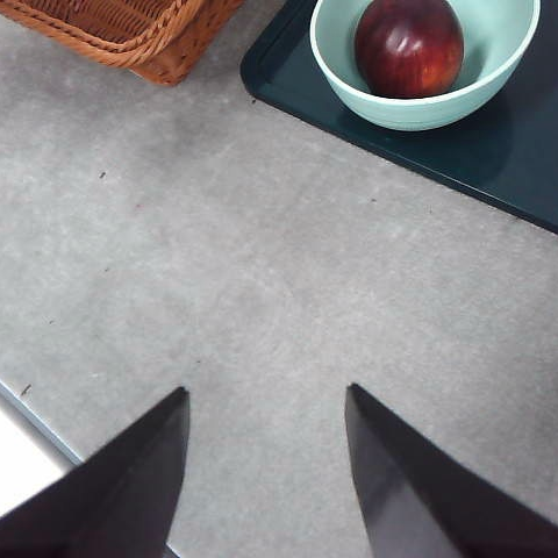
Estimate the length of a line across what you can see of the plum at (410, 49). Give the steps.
Actual span ~ 5.9 cm
Opposite edges: (355, 49), (463, 49)
Span in the image = 463 - 355 = 108 px
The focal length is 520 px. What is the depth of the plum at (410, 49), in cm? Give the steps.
Distance from the camera = focal length * actual span / span in the image = 520 * 5.9 / 108 = 28.4 cm
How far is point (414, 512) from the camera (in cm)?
8.0
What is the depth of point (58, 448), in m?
0.320
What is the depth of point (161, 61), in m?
0.356
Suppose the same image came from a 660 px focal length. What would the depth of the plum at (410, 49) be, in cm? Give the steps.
Distance from the camera = focal length * actual span / span in the image = 660 * 5.9 / 108 = 36.1 cm
